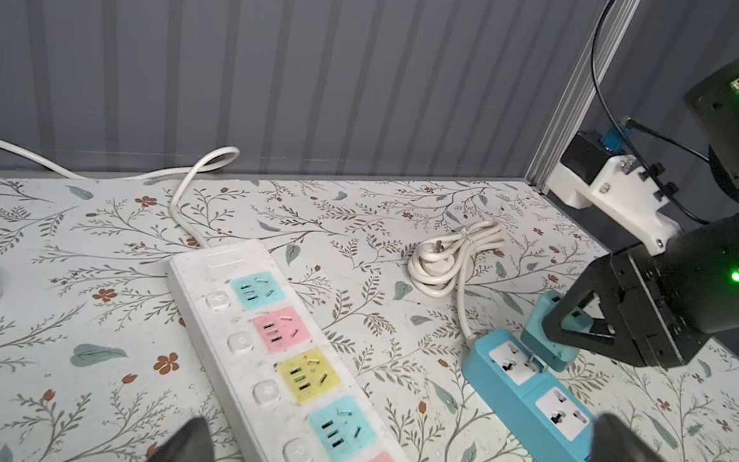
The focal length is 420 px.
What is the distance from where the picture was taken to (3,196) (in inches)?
16.08

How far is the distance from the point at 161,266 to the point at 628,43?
748 mm

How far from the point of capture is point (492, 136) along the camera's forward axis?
73.6 cm

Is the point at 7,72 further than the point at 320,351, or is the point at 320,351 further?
the point at 7,72

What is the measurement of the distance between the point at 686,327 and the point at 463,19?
0.475 m

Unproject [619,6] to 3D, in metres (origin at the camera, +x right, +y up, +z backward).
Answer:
(0.417, 0.350, -0.653)

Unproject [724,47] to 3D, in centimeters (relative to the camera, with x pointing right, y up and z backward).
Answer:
(50.1, 24.1, -54.4)

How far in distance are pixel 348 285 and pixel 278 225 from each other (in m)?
0.108

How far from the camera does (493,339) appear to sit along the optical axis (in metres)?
0.374

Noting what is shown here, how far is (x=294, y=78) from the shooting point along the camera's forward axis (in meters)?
0.533

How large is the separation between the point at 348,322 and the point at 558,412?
0.184m

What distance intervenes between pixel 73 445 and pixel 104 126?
330 millimetres

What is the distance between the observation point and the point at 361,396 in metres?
0.303

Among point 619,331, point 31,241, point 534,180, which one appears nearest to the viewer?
point 619,331

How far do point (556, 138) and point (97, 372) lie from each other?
762 mm

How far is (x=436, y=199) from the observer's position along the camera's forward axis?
61.9cm

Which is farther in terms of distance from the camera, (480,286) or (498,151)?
(498,151)

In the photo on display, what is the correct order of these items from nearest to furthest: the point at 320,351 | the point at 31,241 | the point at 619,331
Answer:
the point at 619,331 < the point at 320,351 < the point at 31,241

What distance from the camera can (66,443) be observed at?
269 millimetres

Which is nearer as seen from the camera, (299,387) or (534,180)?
(299,387)

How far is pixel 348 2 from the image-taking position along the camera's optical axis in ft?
1.647

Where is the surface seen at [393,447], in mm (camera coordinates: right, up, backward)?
(17, -127, -280)

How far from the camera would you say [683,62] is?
59.3cm
